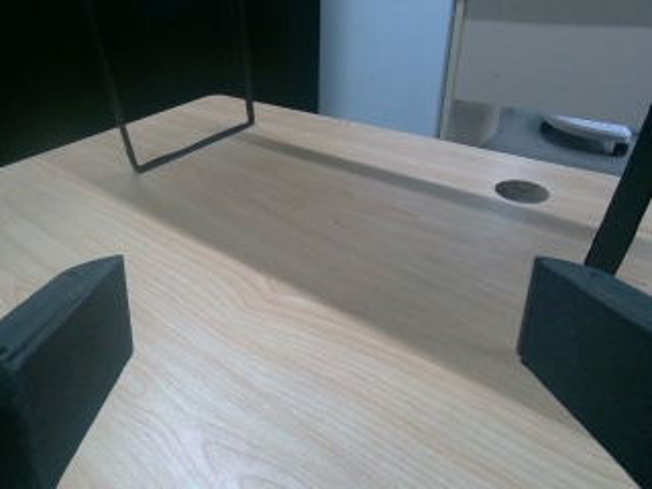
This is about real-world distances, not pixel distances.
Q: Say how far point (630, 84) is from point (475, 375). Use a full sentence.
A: Point (630, 84) and point (475, 375) sit about 141.8 cm from each other.
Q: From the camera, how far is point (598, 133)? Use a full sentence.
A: Point (598, 133) appears at a camera distance of 207.5 cm.
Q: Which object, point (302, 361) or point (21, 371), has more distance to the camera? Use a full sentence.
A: Of point (302, 361) and point (21, 371), the one with the larger depth is point (302, 361).
